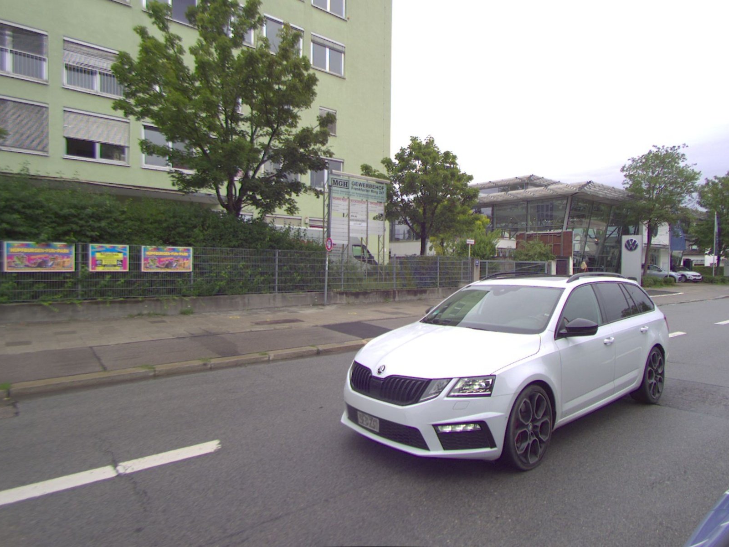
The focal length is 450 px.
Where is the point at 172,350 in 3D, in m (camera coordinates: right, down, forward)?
(-3.24, 1.25, 7.76)

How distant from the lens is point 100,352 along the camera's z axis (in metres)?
7.45

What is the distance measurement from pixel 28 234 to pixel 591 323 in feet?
36.3

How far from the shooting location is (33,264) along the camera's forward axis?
388 inches

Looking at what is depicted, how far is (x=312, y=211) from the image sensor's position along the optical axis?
82.6 feet

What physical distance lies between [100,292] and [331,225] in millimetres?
7438

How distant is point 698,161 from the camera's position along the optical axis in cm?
3402

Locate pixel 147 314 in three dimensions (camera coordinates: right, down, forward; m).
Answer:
(-5.29, 0.97, 11.20)

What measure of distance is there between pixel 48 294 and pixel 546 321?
1045 centimetres

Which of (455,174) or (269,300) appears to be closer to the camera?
(269,300)

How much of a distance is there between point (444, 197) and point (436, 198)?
0.52 metres

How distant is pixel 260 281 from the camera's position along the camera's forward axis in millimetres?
13492

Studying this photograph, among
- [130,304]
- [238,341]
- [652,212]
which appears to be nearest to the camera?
[238,341]

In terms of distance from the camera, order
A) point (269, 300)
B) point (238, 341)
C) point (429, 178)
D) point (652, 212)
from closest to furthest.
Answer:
point (238, 341) → point (269, 300) → point (429, 178) → point (652, 212)

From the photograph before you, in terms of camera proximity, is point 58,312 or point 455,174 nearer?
point 58,312

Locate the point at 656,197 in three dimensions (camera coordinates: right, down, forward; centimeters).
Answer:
(2196, -552, 3340)

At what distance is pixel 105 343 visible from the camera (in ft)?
26.5

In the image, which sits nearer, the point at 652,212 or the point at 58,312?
the point at 58,312

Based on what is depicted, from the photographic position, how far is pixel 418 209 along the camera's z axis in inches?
712

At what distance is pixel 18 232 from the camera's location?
389 inches

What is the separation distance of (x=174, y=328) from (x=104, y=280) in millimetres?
2642

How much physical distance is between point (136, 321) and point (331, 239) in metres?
7.06

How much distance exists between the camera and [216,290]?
12159mm
